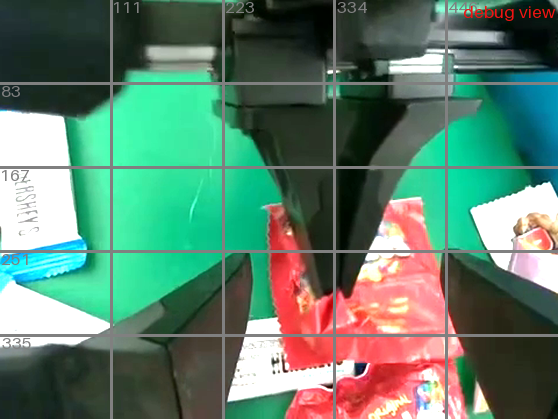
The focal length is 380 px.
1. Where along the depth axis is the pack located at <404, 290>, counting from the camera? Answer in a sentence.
Its depth is about 150 millimetres.
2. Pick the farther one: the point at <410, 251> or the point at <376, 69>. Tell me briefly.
Probably the point at <410, 251>.
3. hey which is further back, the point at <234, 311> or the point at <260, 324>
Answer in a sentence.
That would be the point at <260, 324>.
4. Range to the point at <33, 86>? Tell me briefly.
Depth: 65 millimetres.
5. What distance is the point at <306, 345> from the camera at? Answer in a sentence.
The camera is 143 millimetres from the point at <306, 345>.
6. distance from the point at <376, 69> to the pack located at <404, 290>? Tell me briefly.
Approximately 89 millimetres.
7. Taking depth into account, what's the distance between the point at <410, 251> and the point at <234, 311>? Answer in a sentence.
I get 99 millimetres.
